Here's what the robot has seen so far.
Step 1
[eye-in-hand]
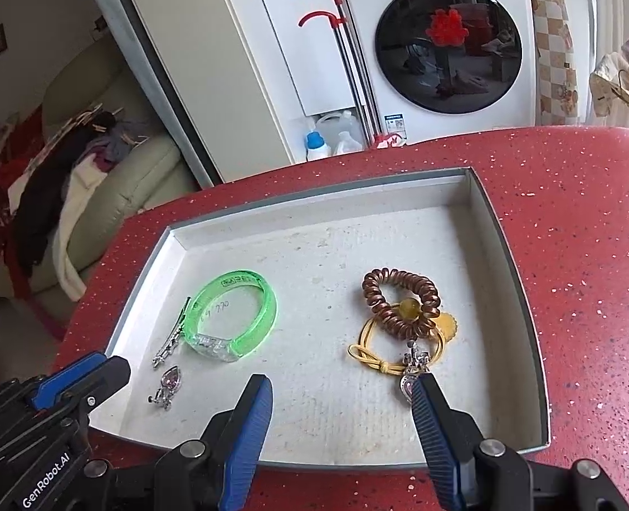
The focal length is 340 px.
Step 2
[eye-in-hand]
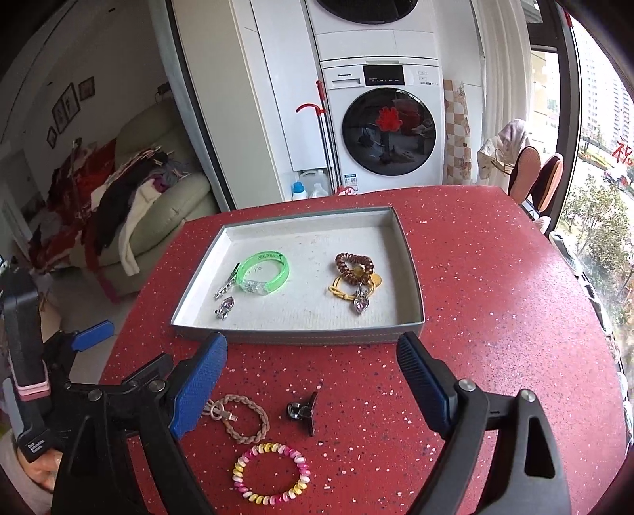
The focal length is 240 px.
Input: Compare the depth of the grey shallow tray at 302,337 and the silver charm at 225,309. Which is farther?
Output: silver charm
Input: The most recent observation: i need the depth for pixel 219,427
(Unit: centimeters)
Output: 19.9
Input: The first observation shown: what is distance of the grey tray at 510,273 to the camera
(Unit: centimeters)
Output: 17.0
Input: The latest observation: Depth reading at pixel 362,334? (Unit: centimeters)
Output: 22.3
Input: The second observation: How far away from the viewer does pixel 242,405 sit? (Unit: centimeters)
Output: 21.5
